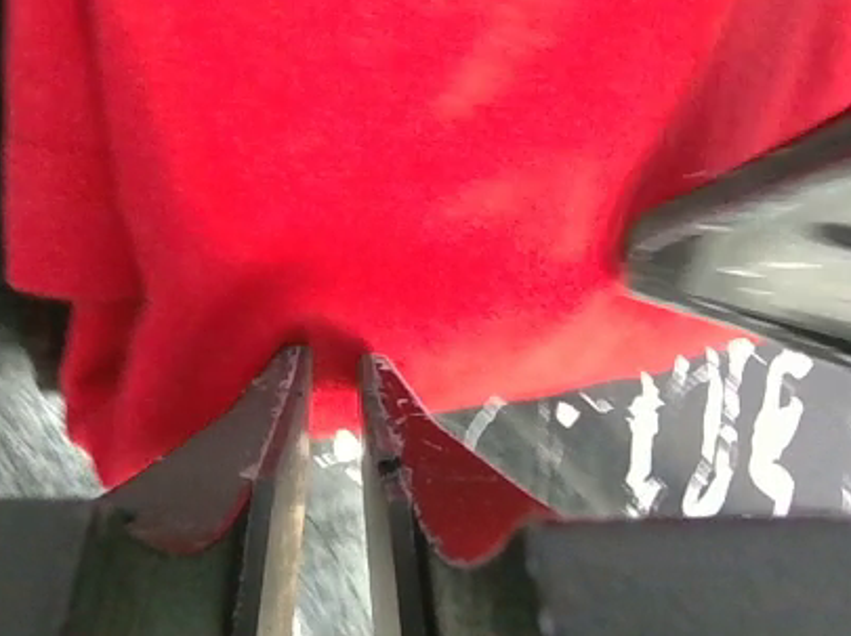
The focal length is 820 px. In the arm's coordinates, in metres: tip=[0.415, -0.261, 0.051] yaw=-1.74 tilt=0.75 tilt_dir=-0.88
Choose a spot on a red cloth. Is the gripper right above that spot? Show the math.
Red cloth: at (372, 30)
Where the gripper would land: (324, 370)
Error right in the picture ≈ 0.013 m
Error up in the picture ≈ 0.060 m
Picture right, in the arm's axes = (cos(yaw), sin(yaw)) = (cos(-1.74), sin(-1.74)) = (-0.168, -0.986)
Picture up, in the arm's axes = (-sin(yaw), cos(yaw)) = (0.986, -0.168)
Move = error right * picture right + error up * picture up = 0.013 * (-0.168, -0.986) + 0.060 * (0.986, -0.168) = (0.057, -0.023) m
Target = tip + move = (0.415, -0.261) + (0.057, -0.023) = (0.472, -0.284) m
Length of the move = sqrt(0.057^2 + (-0.023)^2) = 0.061 m
Lined up (within 0.02 m)? 0.061 >= 0.02, so no
